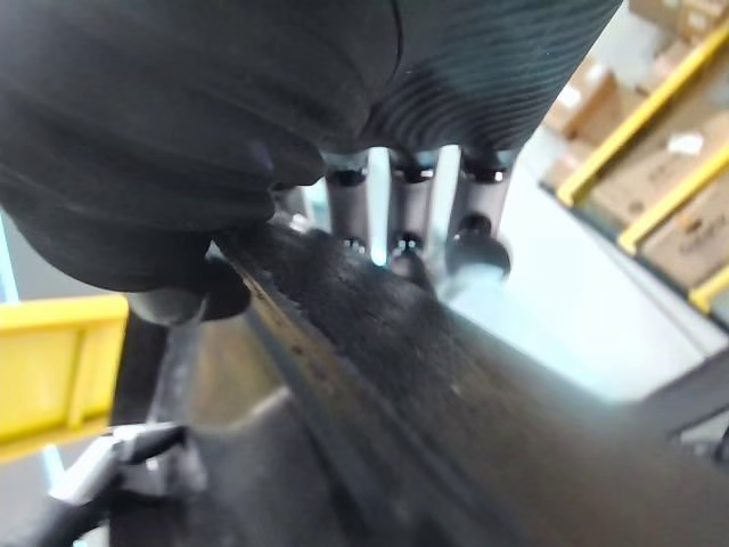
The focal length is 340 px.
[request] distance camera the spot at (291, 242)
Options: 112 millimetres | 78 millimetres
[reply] 78 millimetres
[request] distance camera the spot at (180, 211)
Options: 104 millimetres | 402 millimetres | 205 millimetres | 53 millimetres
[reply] 53 millimetres
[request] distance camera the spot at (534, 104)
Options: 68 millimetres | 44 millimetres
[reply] 68 millimetres
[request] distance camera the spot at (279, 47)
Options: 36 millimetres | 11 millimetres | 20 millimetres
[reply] 36 millimetres
